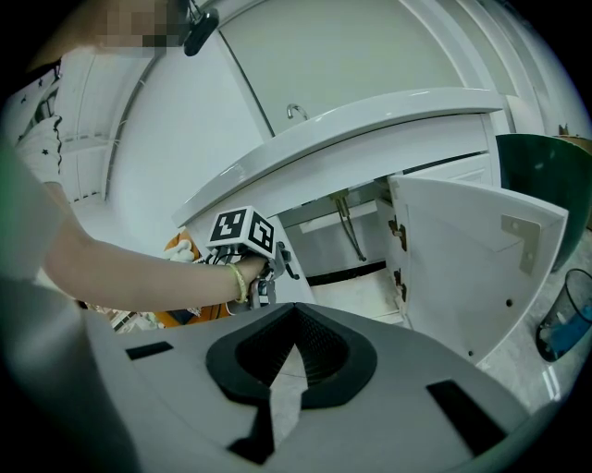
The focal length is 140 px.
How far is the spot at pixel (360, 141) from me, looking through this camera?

23.0 cm

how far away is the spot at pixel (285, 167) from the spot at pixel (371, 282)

58.3 cm

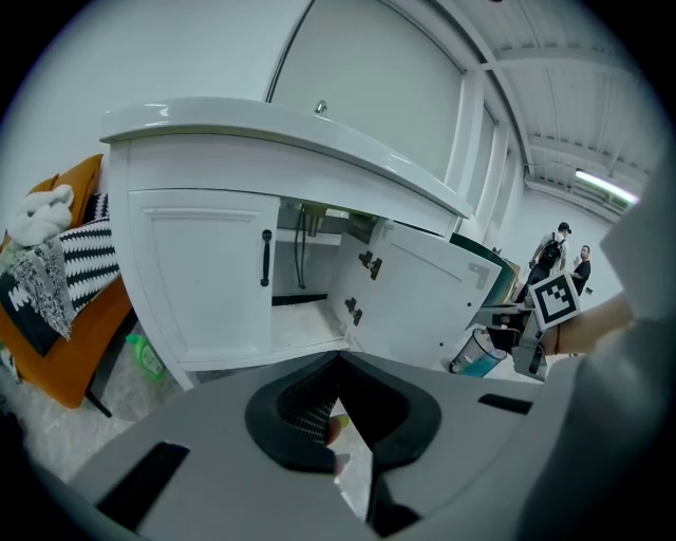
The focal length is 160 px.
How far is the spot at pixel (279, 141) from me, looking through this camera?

21.4 cm

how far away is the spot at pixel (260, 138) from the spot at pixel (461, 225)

267.7 cm

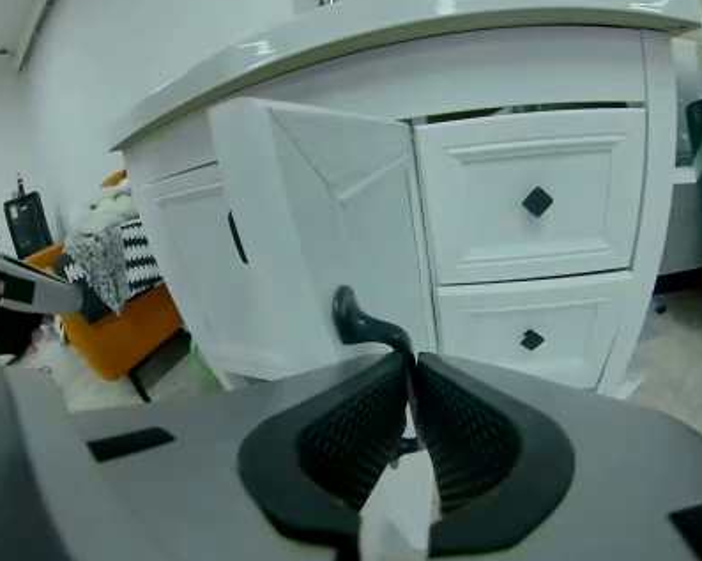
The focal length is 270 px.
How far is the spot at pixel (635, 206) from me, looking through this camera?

21.5 cm

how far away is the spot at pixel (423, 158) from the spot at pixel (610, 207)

26.0 cm

